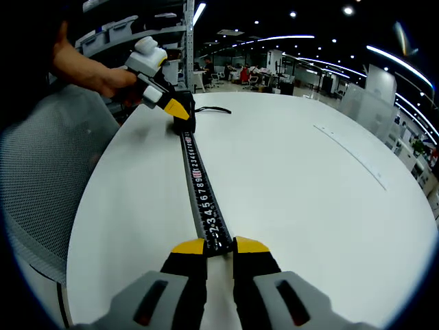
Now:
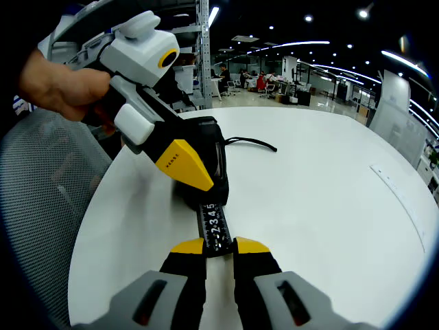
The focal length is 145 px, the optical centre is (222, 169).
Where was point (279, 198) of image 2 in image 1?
[225, 131]
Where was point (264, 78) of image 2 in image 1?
[248, 70]
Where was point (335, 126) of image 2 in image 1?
[294, 105]
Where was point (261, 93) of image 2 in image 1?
[245, 84]
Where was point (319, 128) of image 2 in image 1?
[275, 105]
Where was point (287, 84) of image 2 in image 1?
[270, 76]
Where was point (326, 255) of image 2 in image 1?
[251, 153]
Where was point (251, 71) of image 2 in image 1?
[236, 63]
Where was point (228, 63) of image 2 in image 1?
[212, 56]
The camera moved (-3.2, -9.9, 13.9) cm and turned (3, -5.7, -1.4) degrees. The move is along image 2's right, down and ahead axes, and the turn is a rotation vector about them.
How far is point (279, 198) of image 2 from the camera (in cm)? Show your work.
In image 1: (225, 131)
Lens distortion: small
Without the rotation = (225, 131) rotated by (-3, 5.7, 1.4) degrees = (240, 139)
Shift in y = 139 − 198 = -59 px
Pixels from centre = 139 − 169 = -30 px
Depth = (focal length × move down − pixels from centre × move ahead) / shift = (145 × (-9.9) − (-30) × 13.9) / (-59) = (-1435.5 − (-417)) / (-59) = -1018.5 / (-59) = 17.3 cm
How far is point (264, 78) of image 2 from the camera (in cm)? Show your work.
In image 1: (248, 70)
Lens distortion: too large to triangulate
Depth ≈ 418.7 cm
